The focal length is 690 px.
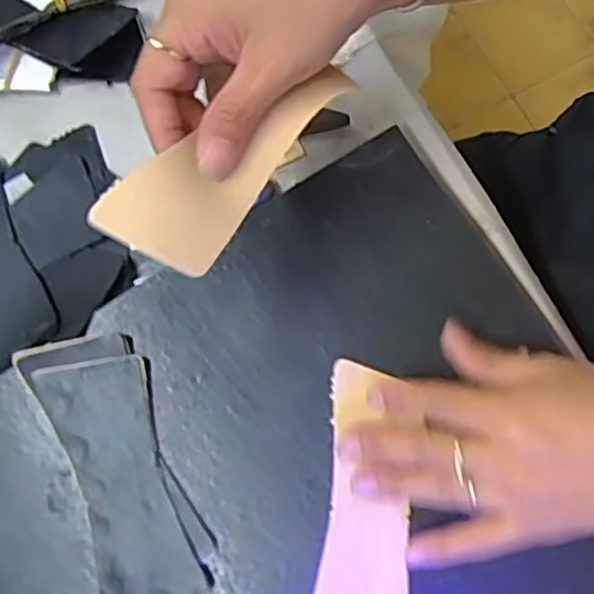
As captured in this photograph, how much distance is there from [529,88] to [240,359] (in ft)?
3.20

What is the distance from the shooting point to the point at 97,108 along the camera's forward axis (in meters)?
0.44

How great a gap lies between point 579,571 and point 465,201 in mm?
207

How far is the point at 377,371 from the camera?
36.8cm

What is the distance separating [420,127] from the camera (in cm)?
41.1

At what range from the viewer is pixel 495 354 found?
1.081ft

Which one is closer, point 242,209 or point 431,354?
point 242,209

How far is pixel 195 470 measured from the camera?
0.38m

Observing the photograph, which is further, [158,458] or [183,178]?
[158,458]

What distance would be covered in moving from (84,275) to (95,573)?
0.486 ft

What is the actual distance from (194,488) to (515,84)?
100.6 centimetres

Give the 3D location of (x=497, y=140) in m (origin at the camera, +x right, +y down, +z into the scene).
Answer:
(0.181, -0.142, 0.589)

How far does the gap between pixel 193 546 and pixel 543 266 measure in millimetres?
268

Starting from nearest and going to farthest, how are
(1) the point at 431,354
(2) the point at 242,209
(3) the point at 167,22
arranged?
(3) the point at 167,22 → (2) the point at 242,209 → (1) the point at 431,354

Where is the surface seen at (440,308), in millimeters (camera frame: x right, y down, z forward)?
(80, 6, 374)

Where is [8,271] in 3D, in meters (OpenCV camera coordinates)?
(-0.153, -0.017, 0.412)

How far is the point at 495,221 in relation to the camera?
40.2 centimetres

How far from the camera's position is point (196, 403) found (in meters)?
0.38

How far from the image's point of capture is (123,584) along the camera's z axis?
1.208 feet

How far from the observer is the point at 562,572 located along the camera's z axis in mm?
343

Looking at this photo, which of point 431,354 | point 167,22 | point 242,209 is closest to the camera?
point 167,22
